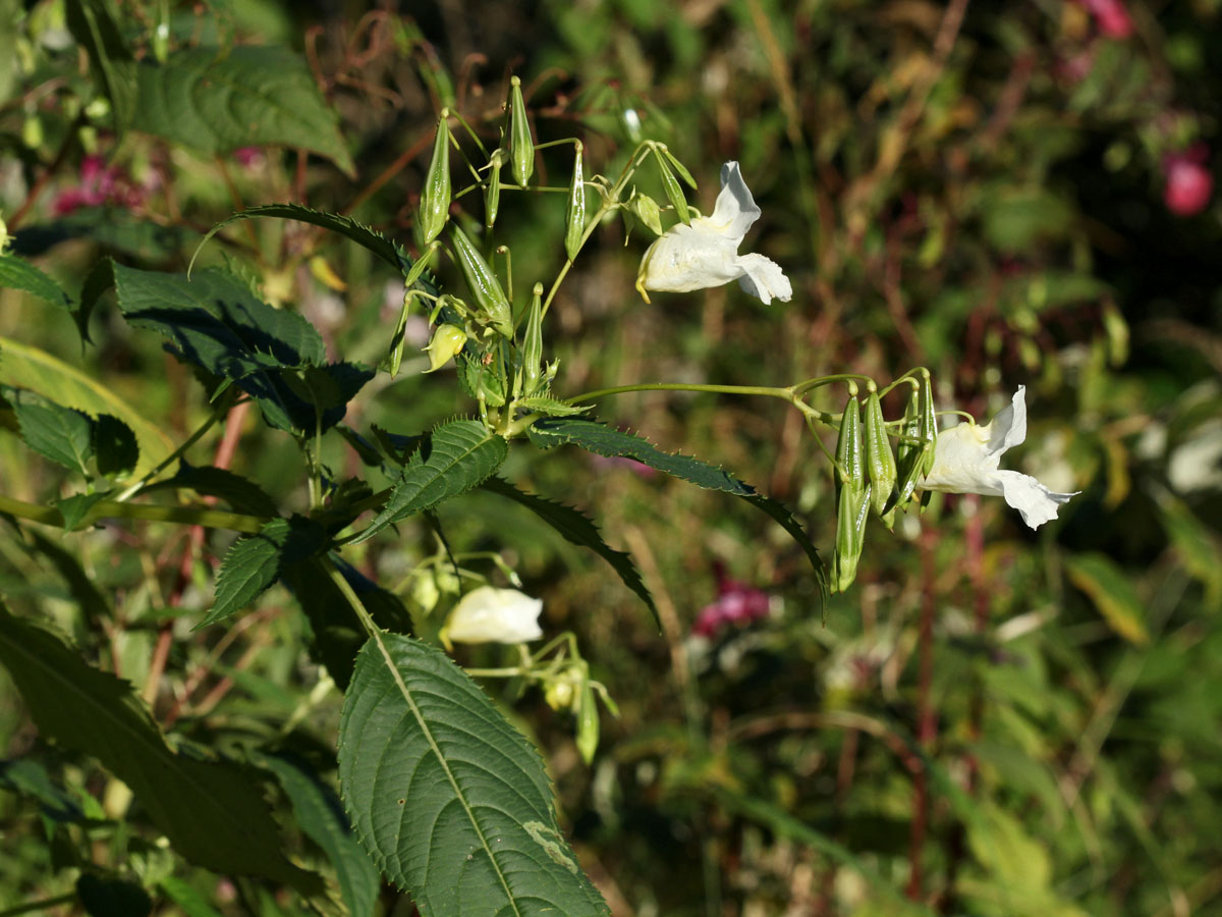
The white flower at pixel column 714, row 250 is approximately 2.5 cm in width.
The maximum extent of the large green leaf at pixel column 677, row 469 is roughly 6.4 cm.
